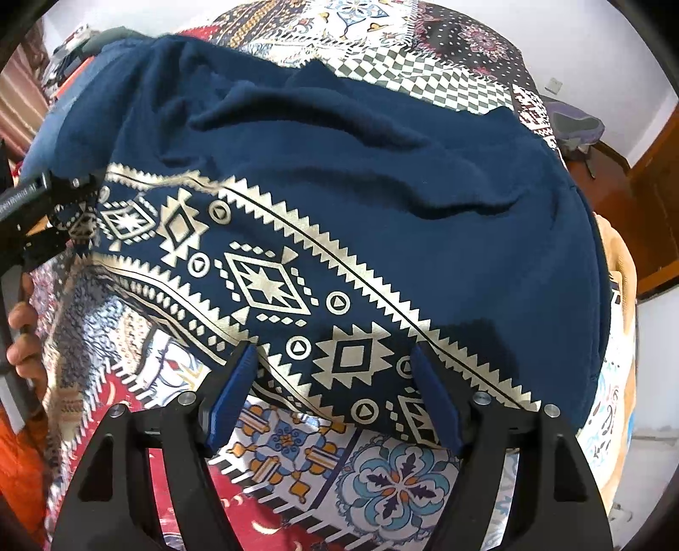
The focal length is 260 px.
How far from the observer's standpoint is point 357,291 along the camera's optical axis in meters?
0.122

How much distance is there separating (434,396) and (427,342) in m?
0.029

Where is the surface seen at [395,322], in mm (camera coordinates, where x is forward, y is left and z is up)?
(117, -29, -19)

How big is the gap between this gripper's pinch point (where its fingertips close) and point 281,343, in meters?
0.028

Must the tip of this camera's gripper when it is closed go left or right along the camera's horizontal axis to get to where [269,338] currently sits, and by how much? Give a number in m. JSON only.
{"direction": "left", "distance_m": 0.030}

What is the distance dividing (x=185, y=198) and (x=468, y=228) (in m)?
0.155

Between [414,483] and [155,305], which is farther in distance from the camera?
[155,305]

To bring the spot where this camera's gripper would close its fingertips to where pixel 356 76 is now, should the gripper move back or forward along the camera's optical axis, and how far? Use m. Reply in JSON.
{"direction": "forward", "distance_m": 0.106}

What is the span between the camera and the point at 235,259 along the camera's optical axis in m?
0.124

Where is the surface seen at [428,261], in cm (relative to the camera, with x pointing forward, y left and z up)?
(12.1, -4.7, 0.9)

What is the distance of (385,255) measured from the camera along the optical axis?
125 mm

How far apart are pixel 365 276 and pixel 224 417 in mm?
86

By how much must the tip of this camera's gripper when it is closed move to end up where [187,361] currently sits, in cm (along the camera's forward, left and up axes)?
(0.8, 8.9, -1.3)

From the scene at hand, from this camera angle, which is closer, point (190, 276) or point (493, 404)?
point (493, 404)

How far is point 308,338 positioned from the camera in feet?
0.383

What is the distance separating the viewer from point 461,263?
0.116 m

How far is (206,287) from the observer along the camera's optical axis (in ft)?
0.398

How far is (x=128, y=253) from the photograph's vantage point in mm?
124

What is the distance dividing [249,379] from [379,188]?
0.111 metres

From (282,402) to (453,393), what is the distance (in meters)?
0.084

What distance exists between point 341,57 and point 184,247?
0.945 ft

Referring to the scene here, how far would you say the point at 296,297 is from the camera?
12.1 cm

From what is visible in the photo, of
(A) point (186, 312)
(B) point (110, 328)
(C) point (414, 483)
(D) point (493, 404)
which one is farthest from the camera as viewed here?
(B) point (110, 328)

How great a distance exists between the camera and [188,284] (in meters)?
0.121

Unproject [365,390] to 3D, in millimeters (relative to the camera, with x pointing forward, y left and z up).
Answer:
(109, -15, -49)

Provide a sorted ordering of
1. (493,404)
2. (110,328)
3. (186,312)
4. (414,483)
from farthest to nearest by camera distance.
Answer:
(110,328) > (186,312) > (414,483) > (493,404)

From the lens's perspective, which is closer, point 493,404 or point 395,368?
point 493,404
